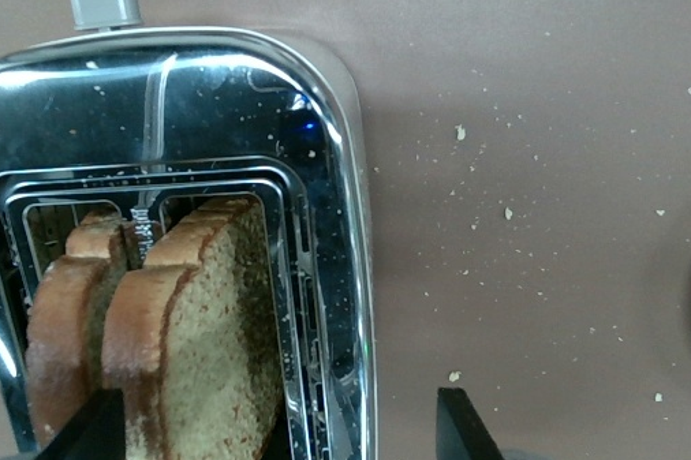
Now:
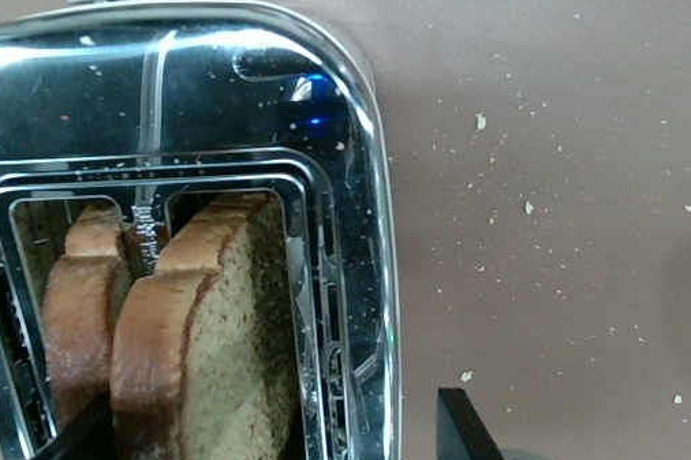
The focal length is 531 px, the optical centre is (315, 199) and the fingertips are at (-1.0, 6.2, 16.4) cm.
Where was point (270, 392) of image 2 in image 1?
[255, 380]
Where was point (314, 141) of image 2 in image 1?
[289, 150]
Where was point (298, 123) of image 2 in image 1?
[275, 134]
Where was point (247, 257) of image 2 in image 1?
[229, 255]
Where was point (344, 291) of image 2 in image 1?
[319, 283]
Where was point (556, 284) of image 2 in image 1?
[537, 286]
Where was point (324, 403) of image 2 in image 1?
[304, 388]
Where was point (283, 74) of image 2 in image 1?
[261, 92]
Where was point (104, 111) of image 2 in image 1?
[107, 125]
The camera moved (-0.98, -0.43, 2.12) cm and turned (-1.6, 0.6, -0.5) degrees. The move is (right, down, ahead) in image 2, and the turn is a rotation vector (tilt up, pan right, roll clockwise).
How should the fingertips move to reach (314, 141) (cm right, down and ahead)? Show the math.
Match in image 1: (289, 150)
Lens distortion: small
Without the rotation = (289, 150) rotated by (1.6, -0.6, 0.5) degrees = (284, 135)
Parallax in x = 284 - 314 = -30 px
Pixels from centre = 284 - 315 = -31 px
Depth = (focal length * move right - pixels from centre * move ahead) / parallax = (531 * (-0.98) - (-31) * 2.12) / (-30) = (-520.38 - (-65.72)) / (-30) = -454.66 / (-30) = 15.2 cm
Right of the camera = (x - centre x) * depth / focal length = (314 - 315) * 15.2 / 531 = 0.0 cm
Down from the camera = (y - centre y) * depth / focal length = (141 - 199) * 15.2 / 531 = -1.7 cm
Offset = (right, down, depth) - fingertips = (0.0, -1.7, 15.2) - (-1.0, 6.2, 16.4) = (1.0, -7.9, -1.2) cm
Between the fingers? no
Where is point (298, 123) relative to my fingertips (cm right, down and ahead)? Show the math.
Match in image 1: (275, 134)
Lens distortion: small
Without the rotation = (275, 134) rotated by (1.6, -0.6, 0.5) degrees = (270, 118)
Parallax in x = 270 - 298 = -28 px
Pixels from centre = 270 - 315 = -45 px
Depth = (focal length * move right - pixels from centre * move ahead) / parallax = (531 * (-0.98) - (-45) * 2.12) / (-28) = (-520.38 - (-95.4)) / (-28) = -424.98 / (-28) = 15.2 cm
Right of the camera = (x - centre x) * depth / focal length = (298 - 315) * 15.2 / 531 = -0.5 cm
Down from the camera = (y - centre y) * depth / focal length = (123 - 199) * 15.2 / 531 = -2.2 cm
Offset = (right, down, depth) - fingertips = (-0.5, -2.2, 15.2) - (-1.0, 6.2, 16.4) = (0.5, -8.4, -1.2) cm
Between the fingers? no
